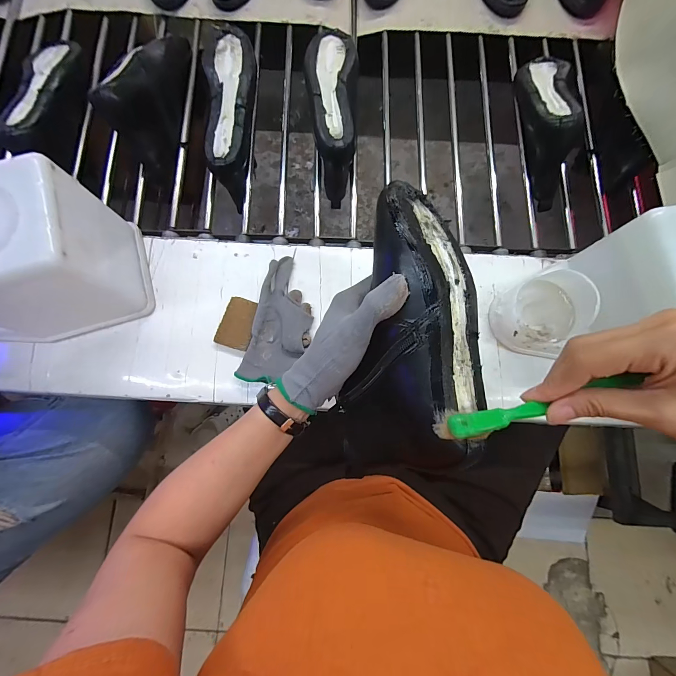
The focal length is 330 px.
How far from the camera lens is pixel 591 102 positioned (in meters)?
0.565

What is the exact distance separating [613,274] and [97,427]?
726 mm

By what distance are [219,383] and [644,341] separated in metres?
0.422

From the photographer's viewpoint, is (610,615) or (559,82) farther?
(610,615)

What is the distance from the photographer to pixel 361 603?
0.188 m

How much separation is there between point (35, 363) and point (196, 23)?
65.8 centimetres

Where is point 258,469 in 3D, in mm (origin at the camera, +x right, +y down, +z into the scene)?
(-70, 117, 291)

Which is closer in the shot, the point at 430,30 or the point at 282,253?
the point at 282,253

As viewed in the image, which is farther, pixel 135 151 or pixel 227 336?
pixel 135 151

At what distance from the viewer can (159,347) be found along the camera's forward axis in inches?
17.64

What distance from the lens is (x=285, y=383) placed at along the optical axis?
0.912 ft

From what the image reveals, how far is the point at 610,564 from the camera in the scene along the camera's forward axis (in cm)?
117.6

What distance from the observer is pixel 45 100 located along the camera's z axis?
496 mm

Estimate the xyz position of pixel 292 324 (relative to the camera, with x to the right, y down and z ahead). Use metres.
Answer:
(-0.062, -0.019, 0.444)

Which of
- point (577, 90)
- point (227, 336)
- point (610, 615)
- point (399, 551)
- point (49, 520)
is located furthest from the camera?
point (610, 615)

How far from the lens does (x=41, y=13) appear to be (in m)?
0.623

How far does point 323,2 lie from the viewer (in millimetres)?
620

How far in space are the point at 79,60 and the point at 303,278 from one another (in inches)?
22.58

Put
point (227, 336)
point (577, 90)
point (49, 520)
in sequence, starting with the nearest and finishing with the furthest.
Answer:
point (227, 336)
point (49, 520)
point (577, 90)

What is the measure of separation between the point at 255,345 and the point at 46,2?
81.5 cm

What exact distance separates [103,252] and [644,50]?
73.8 cm

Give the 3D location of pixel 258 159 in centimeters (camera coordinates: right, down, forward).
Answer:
(-18.0, -40.1, 73.7)

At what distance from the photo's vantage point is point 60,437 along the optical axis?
0.494 metres
